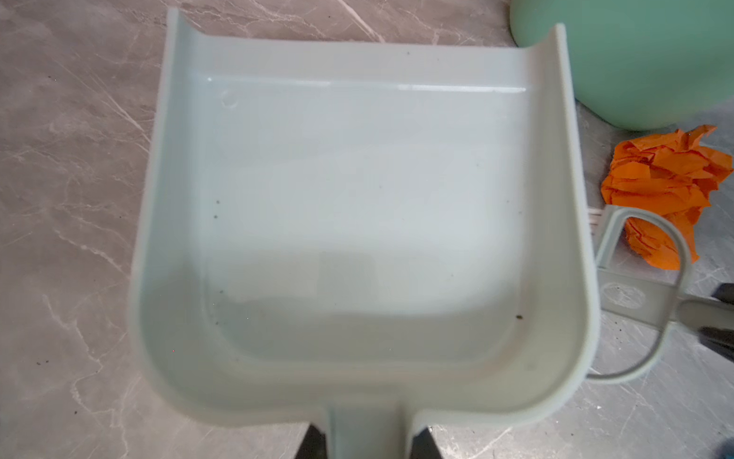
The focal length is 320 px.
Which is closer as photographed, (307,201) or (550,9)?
(307,201)

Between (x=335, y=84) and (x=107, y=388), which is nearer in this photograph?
(x=335, y=84)

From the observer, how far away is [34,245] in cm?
22.9

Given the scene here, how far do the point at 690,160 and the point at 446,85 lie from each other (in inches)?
11.21

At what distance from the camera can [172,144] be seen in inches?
4.02

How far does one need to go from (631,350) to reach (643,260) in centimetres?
7.3

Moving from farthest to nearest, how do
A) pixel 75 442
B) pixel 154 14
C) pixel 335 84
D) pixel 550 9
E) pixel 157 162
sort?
pixel 154 14, pixel 550 9, pixel 75 442, pixel 335 84, pixel 157 162

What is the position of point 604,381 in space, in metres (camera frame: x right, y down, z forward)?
(0.180, 0.108, 0.235)

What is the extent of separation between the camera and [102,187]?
0.24m

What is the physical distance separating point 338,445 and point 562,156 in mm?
100

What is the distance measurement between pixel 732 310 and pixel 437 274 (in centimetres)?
15.0

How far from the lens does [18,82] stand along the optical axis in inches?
9.91

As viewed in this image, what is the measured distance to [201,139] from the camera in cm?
11.1

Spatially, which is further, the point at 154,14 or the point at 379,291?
the point at 154,14

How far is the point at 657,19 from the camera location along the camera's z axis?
0.21 metres

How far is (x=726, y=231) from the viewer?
0.28m

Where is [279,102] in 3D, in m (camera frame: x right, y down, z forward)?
(-0.032, -0.042, 0.116)

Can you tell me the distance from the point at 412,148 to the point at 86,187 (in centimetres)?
25.9

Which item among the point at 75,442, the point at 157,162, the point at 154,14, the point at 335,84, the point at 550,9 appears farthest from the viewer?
the point at 154,14

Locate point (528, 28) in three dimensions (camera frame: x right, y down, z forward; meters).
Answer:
(0.137, -0.160, 0.273)

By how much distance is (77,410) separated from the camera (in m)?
0.21

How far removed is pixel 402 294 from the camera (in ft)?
0.35

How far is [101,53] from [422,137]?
29.5cm
